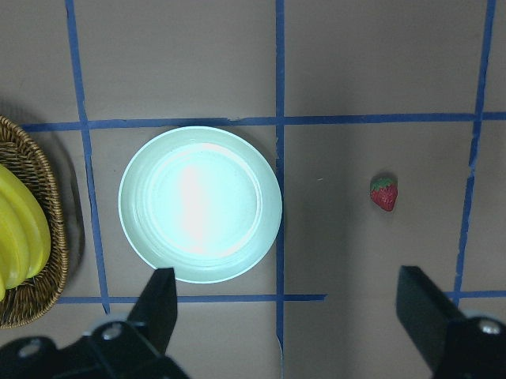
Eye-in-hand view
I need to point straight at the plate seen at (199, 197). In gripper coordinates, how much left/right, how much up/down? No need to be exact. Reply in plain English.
Move the gripper 9cm to the left and 4cm down.
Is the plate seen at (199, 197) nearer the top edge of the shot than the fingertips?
Yes.
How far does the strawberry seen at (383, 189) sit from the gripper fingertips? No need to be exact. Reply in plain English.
I'd put it at 31cm.
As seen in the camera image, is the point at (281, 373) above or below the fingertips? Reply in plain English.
In the camera image, the point at (281, 373) is below the fingertips.
